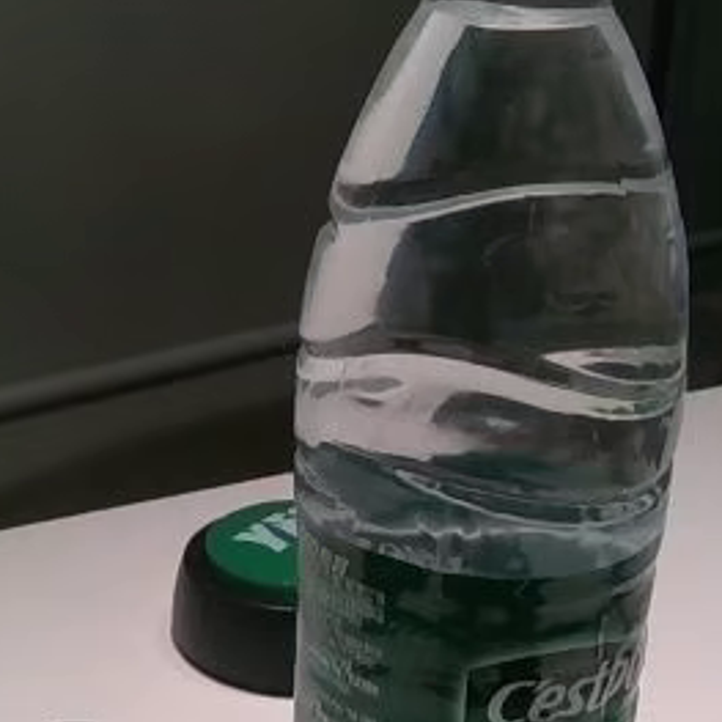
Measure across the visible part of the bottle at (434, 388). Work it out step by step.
Physical size ≈ 6.4 cm
Edge pixels: (298, 379), (682, 406)
Size in the image = sqrt((682 - 298)^2 + (406 - 379)^2) = 385 px
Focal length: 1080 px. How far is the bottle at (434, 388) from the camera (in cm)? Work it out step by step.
Distance = focal length * physical size / size in the image = 1080 * 6.4 / 385 = 18.0 cm
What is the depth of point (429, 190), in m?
0.162
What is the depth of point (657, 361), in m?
0.171
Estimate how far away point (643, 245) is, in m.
0.165
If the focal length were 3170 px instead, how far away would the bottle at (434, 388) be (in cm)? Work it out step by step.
Distance = focal length * physical size / size in the image = 3170 * 6.4 / 385 = 52.7 cm
